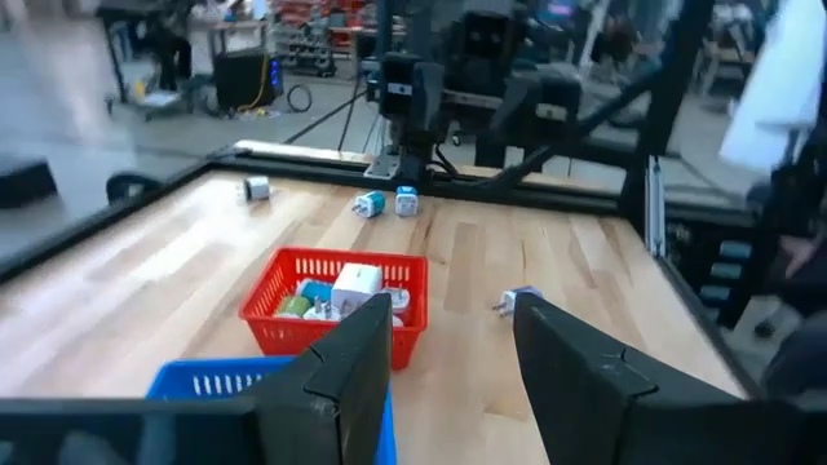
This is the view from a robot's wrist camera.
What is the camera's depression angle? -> 29°.
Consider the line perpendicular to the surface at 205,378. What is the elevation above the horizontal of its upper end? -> 11°.
